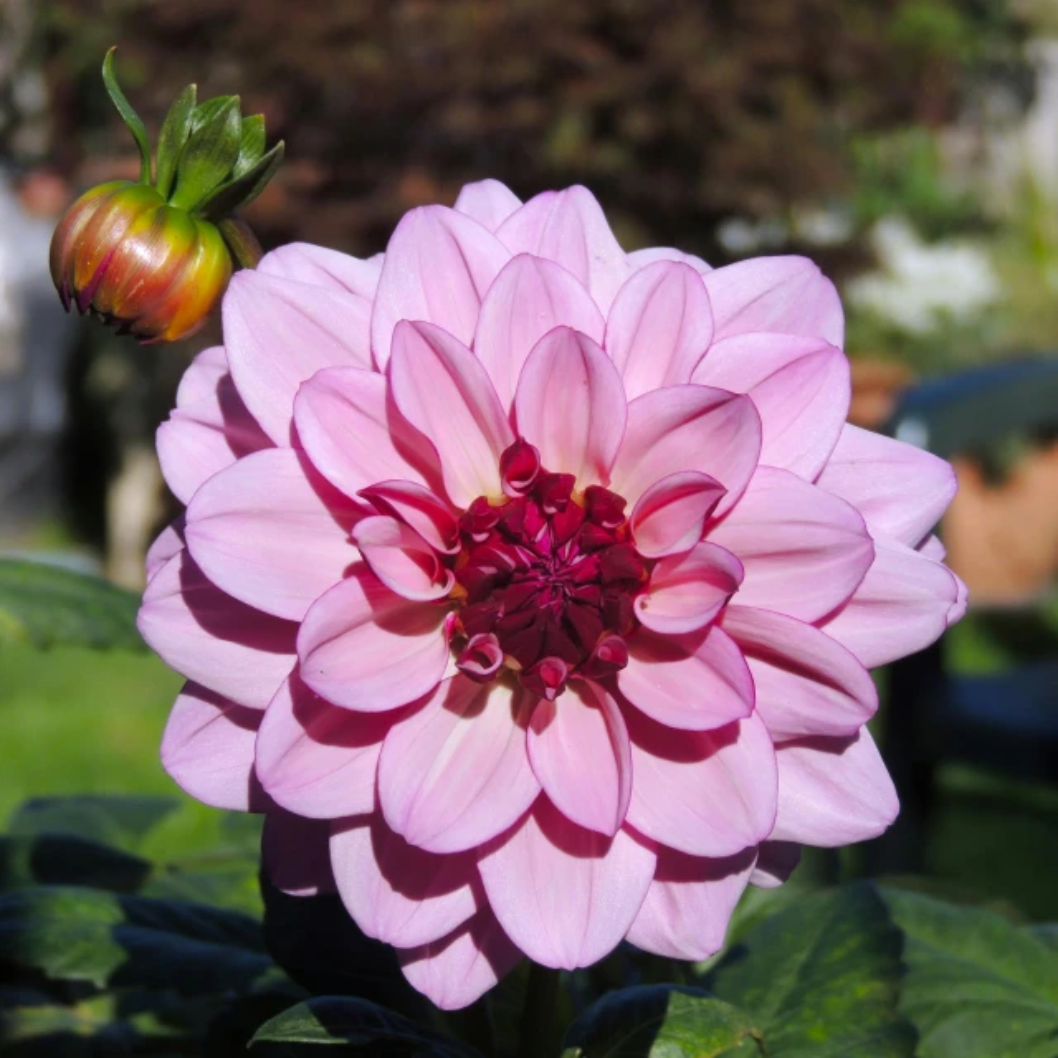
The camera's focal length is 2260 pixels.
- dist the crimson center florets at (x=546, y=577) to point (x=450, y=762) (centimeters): 2.6
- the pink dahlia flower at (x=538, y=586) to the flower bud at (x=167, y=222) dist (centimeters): 6.6
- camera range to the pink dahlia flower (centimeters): 27.4
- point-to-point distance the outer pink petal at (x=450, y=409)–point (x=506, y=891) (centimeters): 5.8
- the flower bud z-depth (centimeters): 28.5
